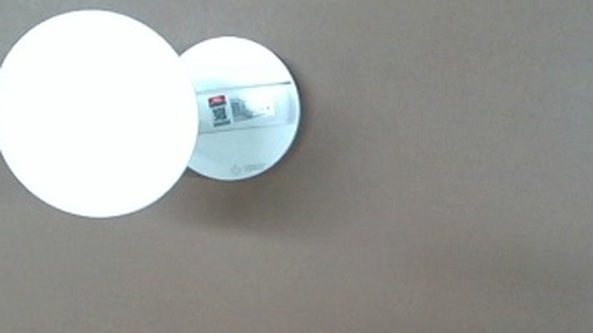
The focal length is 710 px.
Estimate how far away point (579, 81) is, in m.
0.607
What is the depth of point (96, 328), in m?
0.657
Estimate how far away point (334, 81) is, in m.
0.615
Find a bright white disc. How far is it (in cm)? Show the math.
Position in the image: (92, 94)
Endpoints: (95, 11), (95, 216)
Apparent span = 216 − 11 = 205 px
True span ≈ 11.5 cm
Depth = focal length × true span ÷ apparent span = 710 × 11.5 ÷ 205 = 39.8 cm
